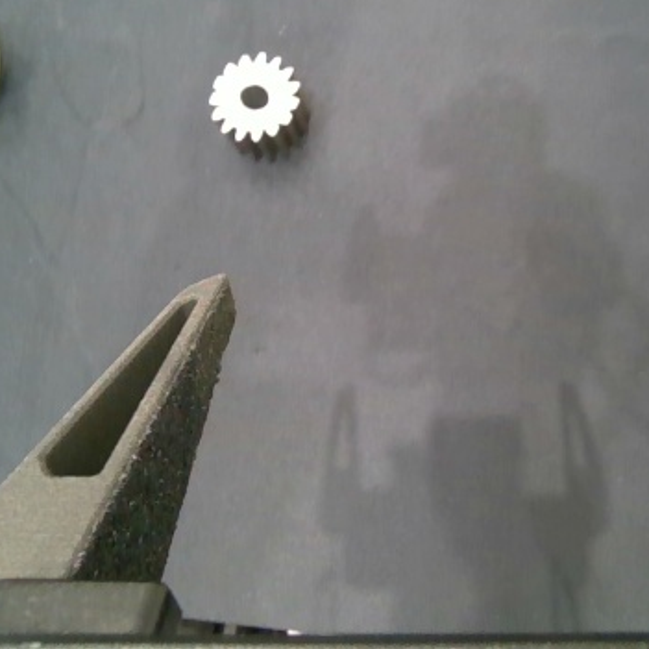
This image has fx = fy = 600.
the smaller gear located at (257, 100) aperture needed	4 cm
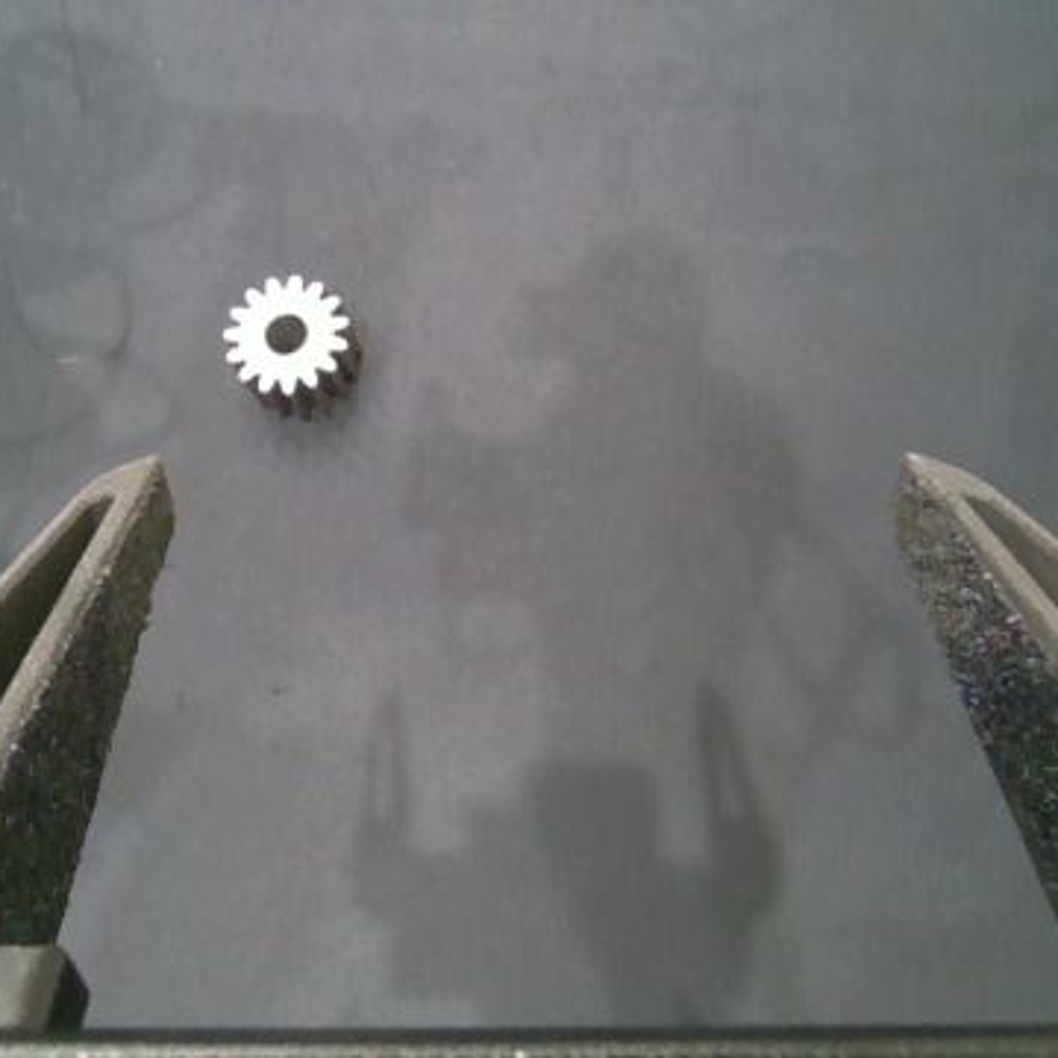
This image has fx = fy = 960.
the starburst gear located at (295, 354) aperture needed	4 cm
